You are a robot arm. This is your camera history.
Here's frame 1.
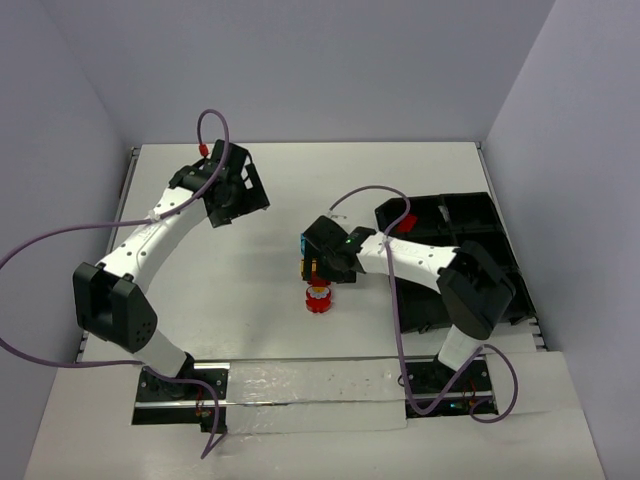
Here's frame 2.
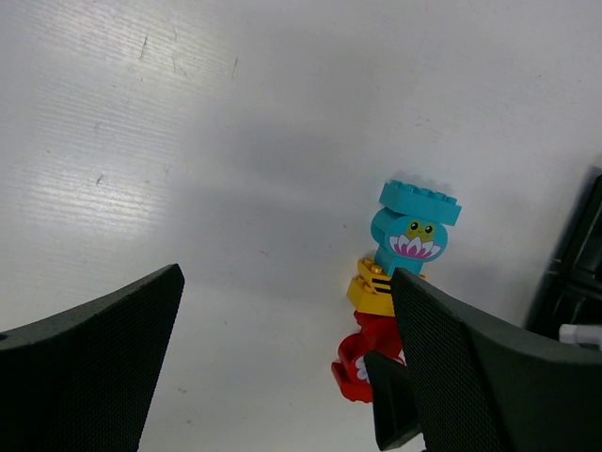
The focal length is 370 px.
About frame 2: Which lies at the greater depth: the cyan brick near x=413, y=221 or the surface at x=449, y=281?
The surface at x=449, y=281.
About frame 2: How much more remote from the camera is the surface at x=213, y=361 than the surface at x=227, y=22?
Approximately 3.5 inches.
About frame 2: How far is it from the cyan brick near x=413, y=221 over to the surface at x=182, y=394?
Approximately 10.7 inches.
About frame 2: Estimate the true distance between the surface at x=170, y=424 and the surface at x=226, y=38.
Approximately 14.0 inches.
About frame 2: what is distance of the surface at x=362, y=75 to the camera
Approximately 11.6 inches.
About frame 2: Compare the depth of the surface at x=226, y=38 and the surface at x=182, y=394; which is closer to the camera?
The surface at x=226, y=38.
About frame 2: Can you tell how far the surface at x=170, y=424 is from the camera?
Approximately 14.4 inches.
